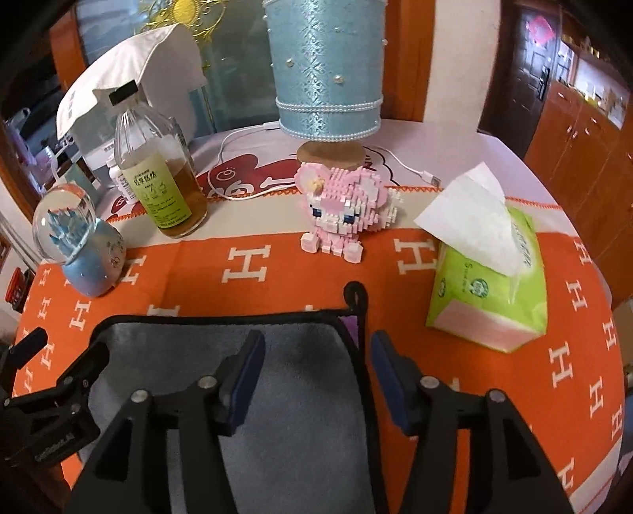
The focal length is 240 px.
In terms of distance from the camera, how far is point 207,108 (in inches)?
16.99

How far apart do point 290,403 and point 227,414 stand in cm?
10.5

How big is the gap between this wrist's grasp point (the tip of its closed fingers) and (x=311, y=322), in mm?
61

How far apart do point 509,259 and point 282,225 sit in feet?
0.74

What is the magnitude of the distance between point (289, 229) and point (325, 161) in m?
0.12

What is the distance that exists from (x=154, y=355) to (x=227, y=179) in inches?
10.48

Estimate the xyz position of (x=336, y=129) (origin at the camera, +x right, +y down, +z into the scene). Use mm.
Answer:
(21, -157, 233)

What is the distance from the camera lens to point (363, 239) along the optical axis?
0.25 metres

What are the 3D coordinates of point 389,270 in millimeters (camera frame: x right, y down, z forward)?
(69, -2, 225)

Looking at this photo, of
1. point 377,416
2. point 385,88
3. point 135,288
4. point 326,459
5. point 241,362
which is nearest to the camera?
point 241,362

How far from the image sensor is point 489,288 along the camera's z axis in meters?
0.14

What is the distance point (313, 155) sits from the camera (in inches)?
12.35

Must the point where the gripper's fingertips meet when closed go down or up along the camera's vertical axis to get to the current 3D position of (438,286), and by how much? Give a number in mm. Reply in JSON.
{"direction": "up", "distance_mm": 26}

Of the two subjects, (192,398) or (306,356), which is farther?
(306,356)

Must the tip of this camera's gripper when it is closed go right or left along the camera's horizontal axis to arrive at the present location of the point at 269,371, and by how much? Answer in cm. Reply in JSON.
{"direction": "left", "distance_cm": 3.8}

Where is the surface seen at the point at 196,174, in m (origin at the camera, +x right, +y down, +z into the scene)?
(-0.207, -0.166, 0.352)

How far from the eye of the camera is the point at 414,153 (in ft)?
1.14

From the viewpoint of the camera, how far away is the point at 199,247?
0.26 m

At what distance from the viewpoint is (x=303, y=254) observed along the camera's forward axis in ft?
0.79

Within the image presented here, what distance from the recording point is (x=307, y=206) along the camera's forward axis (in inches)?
8.24

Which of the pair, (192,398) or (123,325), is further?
(123,325)

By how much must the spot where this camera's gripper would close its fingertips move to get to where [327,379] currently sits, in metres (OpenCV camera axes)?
(0.006, 0.042, 0.035)

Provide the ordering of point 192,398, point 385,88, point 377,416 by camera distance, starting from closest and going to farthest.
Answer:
1. point 192,398
2. point 377,416
3. point 385,88

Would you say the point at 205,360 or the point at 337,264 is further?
the point at 337,264

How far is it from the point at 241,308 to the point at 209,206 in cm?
16.5

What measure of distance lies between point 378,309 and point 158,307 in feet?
0.73

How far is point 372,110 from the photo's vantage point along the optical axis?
227 millimetres
